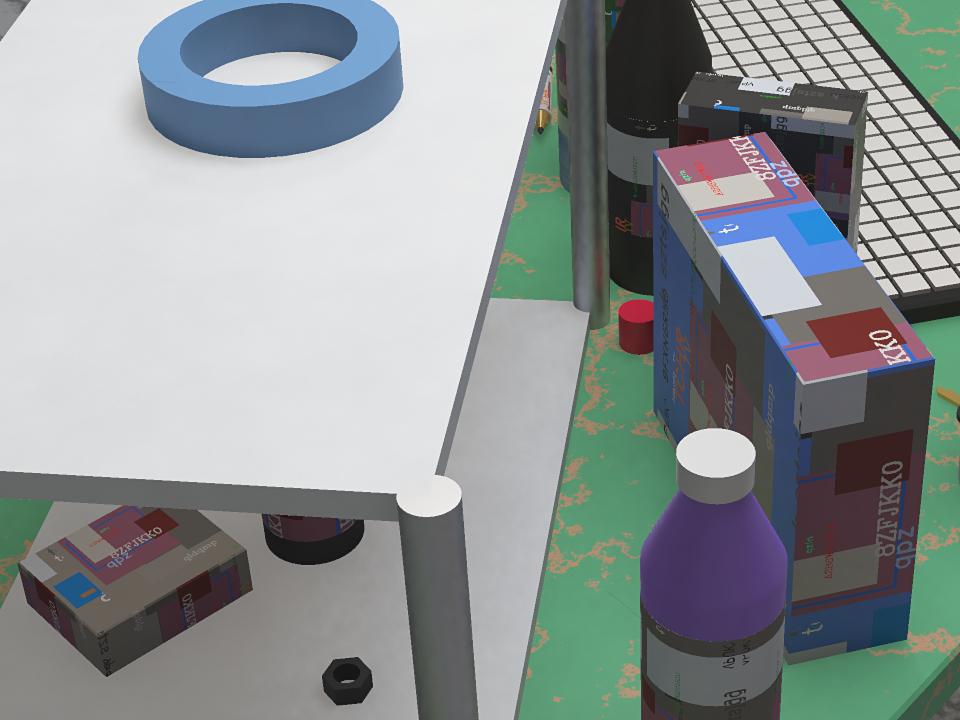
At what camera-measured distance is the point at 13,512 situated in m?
1.028

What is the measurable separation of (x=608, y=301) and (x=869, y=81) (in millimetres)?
302

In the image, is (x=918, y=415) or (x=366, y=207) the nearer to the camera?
(x=366, y=207)

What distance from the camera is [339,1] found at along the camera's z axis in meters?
0.880

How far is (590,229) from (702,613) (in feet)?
1.200

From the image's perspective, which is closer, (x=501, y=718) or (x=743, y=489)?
(x=743, y=489)

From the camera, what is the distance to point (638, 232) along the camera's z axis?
113.4cm

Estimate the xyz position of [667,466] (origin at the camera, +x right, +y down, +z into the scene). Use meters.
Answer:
(0.097, 0.055, 1.031)

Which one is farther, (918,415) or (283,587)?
(283,587)

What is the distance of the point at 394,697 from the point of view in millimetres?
891

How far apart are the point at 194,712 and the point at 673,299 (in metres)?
0.307

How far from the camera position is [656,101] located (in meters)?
1.082

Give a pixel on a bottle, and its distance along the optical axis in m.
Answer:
(712, 591), 0.766 m

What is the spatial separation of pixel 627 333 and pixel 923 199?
22.0 cm

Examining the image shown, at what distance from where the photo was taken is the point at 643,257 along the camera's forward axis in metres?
1.143

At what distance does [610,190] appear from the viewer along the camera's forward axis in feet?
3.726

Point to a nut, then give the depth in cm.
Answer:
(344, 673), 89.9 cm

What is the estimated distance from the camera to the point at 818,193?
0.999 metres

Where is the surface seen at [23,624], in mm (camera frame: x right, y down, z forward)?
(-215, 125, 942)
